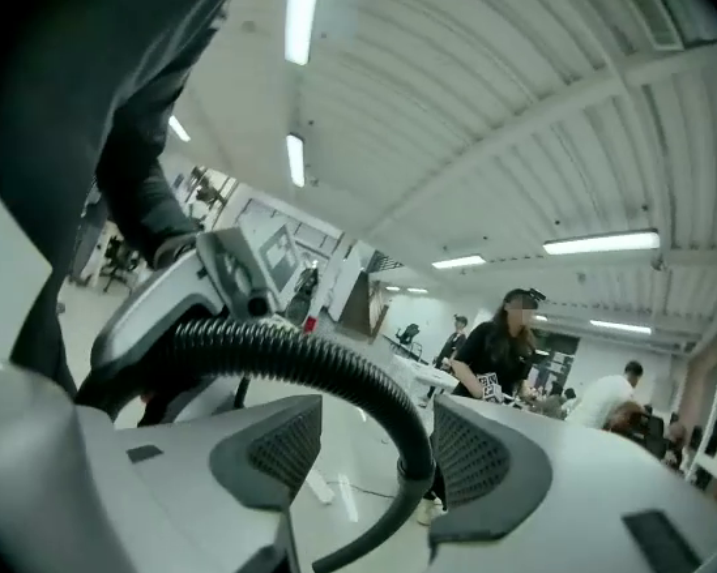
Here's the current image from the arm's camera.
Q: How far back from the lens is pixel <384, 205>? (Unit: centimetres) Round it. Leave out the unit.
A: 344
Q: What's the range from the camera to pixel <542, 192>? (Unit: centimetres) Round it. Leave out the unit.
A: 152
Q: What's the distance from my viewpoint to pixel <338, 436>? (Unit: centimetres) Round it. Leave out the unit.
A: 149
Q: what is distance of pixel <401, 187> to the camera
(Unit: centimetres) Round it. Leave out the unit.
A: 276
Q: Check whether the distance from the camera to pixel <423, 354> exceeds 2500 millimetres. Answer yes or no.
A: Yes.
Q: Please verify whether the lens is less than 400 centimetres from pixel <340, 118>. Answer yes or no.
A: Yes.
